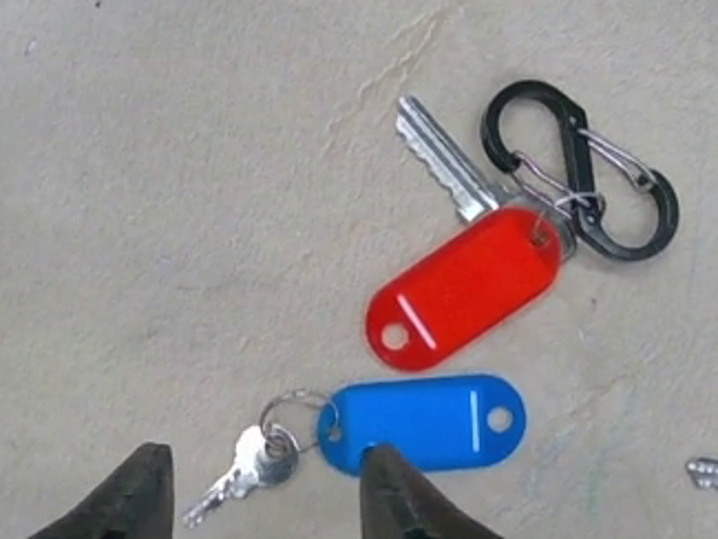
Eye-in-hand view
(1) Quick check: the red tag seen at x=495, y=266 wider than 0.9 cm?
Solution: yes
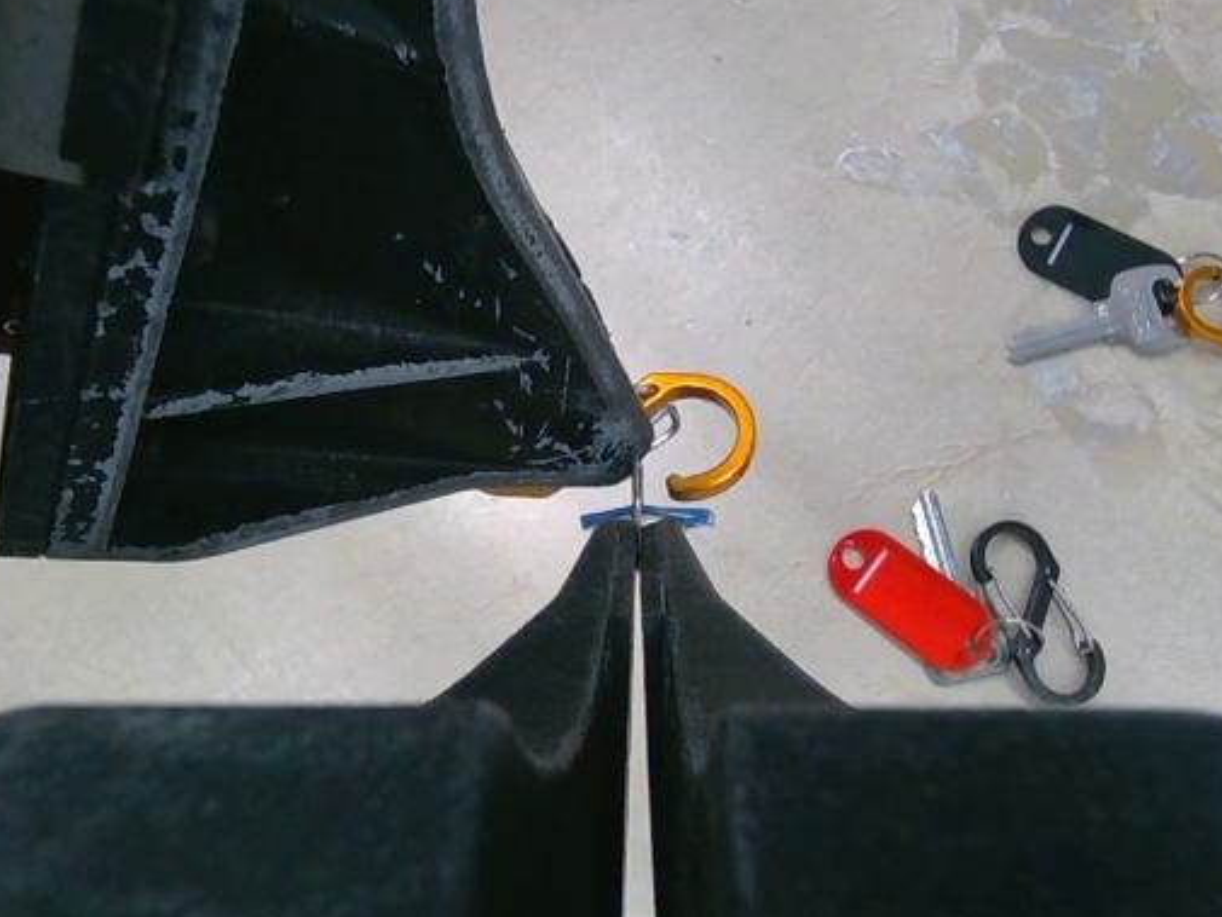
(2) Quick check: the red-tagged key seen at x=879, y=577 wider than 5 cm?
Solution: no
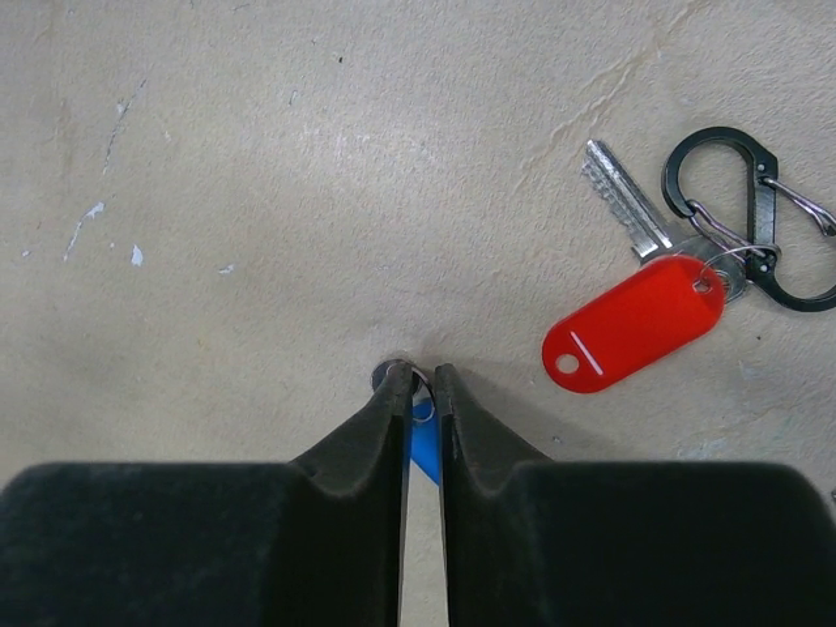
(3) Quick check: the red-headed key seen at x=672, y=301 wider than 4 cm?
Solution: no
